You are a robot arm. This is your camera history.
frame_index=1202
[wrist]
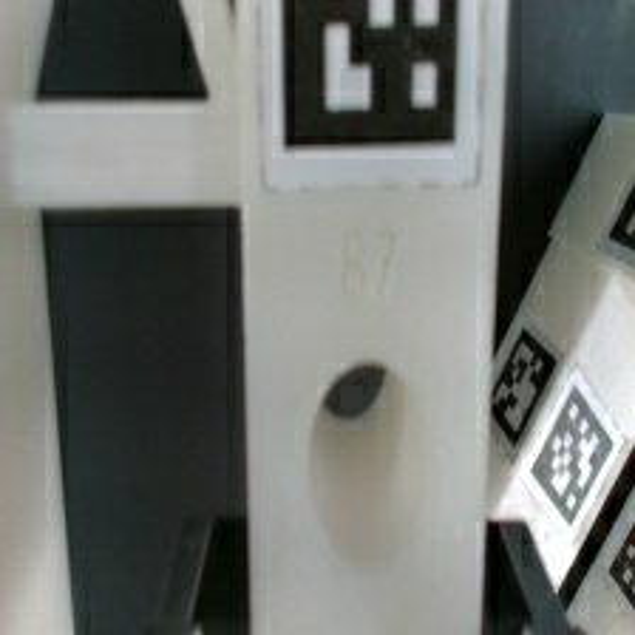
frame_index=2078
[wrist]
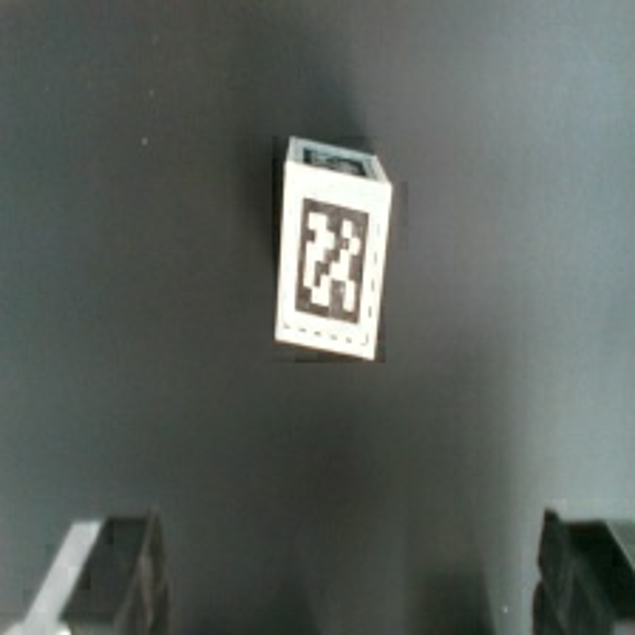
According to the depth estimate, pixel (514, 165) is 15.8 cm from the camera.
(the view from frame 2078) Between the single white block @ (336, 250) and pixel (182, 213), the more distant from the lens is pixel (182, 213).
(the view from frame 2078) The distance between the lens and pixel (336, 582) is 18.9 cm.
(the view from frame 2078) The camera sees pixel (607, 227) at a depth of 16.4 cm.
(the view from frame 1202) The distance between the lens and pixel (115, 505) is 16.2 cm.
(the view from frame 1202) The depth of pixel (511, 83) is 15.3 cm.
